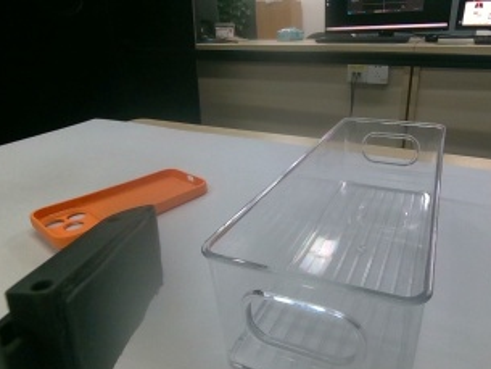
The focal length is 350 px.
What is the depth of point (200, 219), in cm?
32.9
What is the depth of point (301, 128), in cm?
171.5
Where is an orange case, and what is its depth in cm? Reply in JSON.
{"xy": [61, 221], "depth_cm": 32.5}
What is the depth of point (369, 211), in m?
0.334
